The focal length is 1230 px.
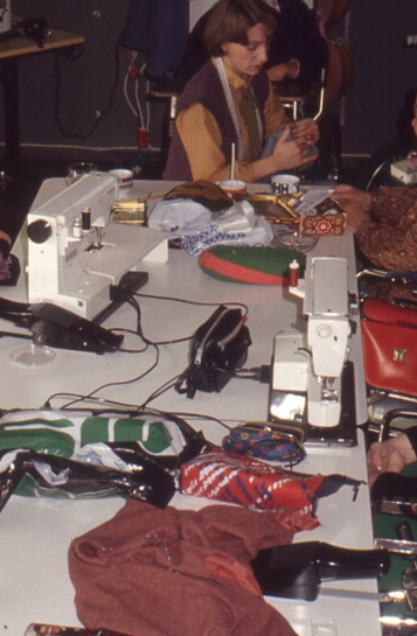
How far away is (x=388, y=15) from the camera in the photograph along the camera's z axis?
21.0 ft

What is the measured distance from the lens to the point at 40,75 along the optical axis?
6621mm

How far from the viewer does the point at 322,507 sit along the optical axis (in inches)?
92.4

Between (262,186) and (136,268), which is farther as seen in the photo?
(262,186)

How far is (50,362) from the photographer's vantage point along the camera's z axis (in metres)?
2.91

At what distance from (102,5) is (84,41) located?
0.70 ft

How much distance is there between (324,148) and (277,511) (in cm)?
364

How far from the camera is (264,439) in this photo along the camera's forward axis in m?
2.52

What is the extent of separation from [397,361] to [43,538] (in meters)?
1.42

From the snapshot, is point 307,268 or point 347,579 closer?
point 347,579

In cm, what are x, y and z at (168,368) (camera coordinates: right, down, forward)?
(-9, 12, 289)

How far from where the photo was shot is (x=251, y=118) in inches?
171

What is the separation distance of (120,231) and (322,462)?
112 centimetres

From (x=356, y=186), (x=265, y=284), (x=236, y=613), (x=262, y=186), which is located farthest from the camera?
(x=356, y=186)

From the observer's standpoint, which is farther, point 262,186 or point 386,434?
point 262,186

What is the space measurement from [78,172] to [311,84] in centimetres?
187

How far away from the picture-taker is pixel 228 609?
1965 millimetres

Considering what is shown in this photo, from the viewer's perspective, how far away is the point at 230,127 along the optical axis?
13.8 feet

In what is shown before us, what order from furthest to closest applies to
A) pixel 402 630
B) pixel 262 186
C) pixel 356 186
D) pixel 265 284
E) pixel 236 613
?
1. pixel 356 186
2. pixel 262 186
3. pixel 265 284
4. pixel 402 630
5. pixel 236 613

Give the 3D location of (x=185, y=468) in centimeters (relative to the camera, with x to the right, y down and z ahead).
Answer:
(-4, 29, 236)

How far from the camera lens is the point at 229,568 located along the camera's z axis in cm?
204

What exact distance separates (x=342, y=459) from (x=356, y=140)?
4383 millimetres

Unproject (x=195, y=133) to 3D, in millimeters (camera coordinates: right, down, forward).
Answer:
(-42, -604, 4022)
